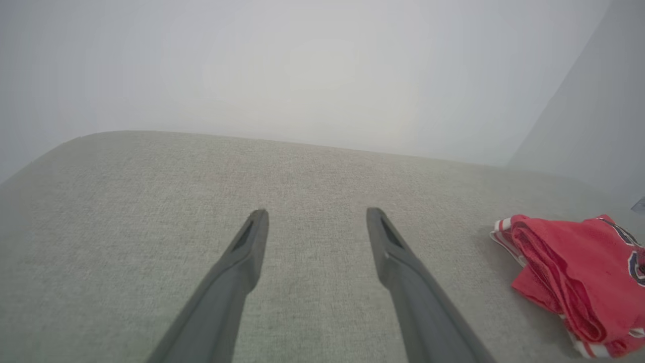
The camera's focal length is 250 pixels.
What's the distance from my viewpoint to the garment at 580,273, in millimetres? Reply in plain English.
202 millimeters.
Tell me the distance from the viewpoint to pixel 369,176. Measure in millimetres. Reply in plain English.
I'd estimate 344 millimeters.
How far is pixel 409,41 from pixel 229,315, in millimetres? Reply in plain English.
~582 millimeters
